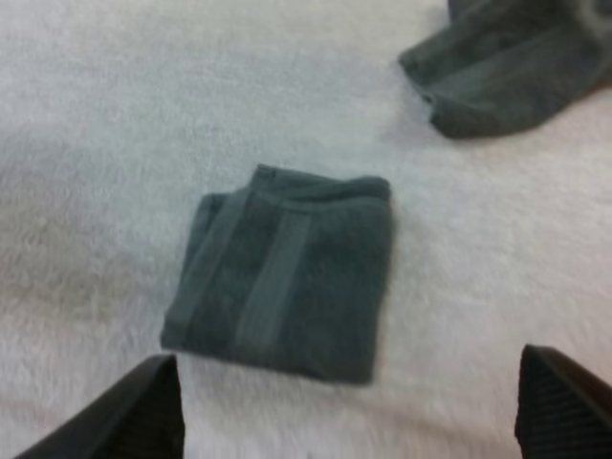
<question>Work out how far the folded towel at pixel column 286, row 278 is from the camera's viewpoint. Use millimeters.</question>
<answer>Around 432 mm.</answer>
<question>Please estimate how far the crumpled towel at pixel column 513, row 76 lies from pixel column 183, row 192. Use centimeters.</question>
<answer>That's roughly 27.1 cm.</answer>
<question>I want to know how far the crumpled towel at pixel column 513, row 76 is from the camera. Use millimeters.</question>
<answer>The depth is 445 mm.</answer>
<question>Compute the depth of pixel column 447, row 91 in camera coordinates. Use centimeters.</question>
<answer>I'd estimate 45.1 cm.</answer>
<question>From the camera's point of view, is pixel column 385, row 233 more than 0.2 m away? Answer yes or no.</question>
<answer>Yes.</answer>
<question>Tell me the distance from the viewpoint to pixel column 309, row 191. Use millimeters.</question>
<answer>458 mm from the camera.</answer>
